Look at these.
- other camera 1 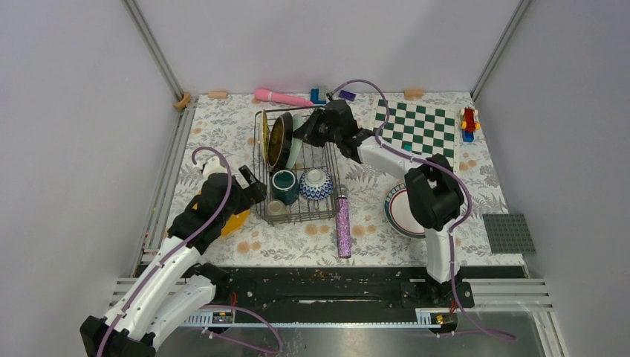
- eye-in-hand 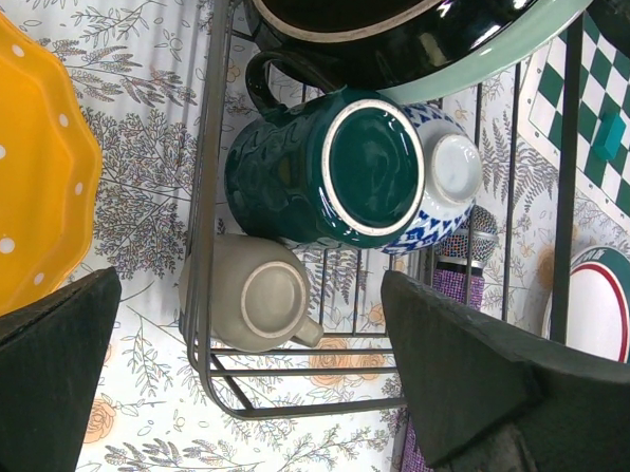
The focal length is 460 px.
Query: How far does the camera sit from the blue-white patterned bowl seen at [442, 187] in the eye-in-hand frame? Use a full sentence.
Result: Looking through the camera, the blue-white patterned bowl seen at [442, 187] in the eye-in-hand frame is about 297 millimetres away.
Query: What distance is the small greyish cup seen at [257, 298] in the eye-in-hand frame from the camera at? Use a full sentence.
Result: The estimated depth of the small greyish cup seen at [257, 298] in the eye-in-hand frame from the camera is 232 millimetres.
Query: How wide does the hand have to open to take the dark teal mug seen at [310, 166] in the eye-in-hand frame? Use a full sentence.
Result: The real width of the dark teal mug seen at [310, 166] in the eye-in-hand frame is roughly 108 millimetres.
